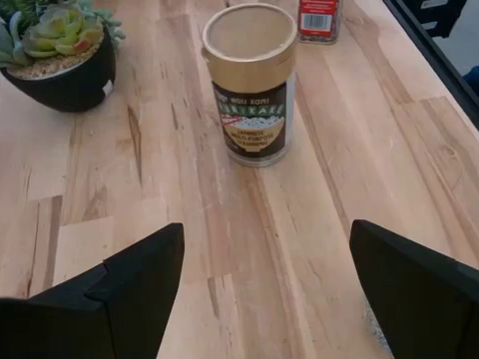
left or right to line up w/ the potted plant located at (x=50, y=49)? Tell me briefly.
Left!
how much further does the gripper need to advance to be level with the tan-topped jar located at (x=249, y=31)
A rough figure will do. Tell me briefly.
Something like 135 millimeters.
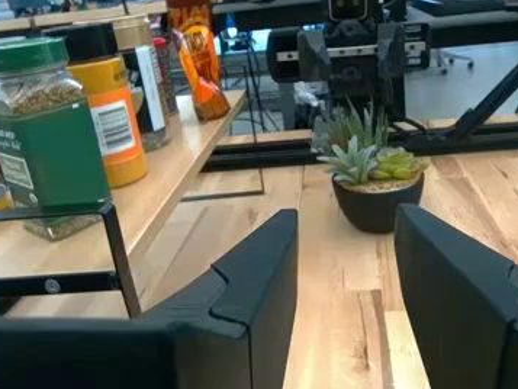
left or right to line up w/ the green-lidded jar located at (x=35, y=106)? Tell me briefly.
Left!
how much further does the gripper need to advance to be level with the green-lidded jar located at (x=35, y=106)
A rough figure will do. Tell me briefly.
Something like 137 millimeters.
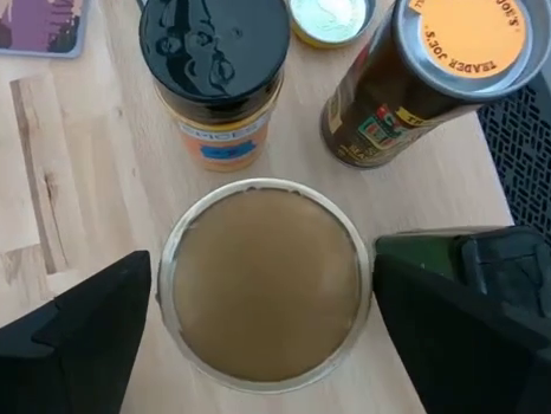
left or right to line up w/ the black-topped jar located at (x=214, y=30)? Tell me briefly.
Left!
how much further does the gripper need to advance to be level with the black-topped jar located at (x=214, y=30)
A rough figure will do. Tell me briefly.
Something like 25 millimeters.
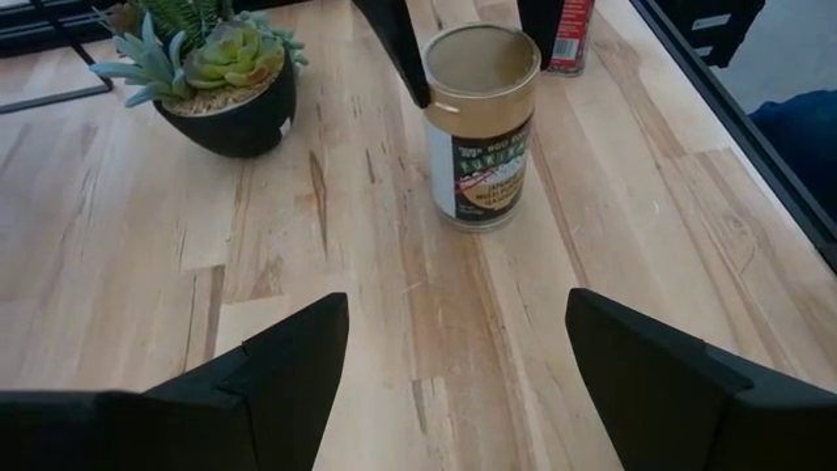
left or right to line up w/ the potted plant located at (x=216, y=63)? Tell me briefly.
Left!
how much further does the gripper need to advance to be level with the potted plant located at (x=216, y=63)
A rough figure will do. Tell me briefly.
Something like 209 millimeters.
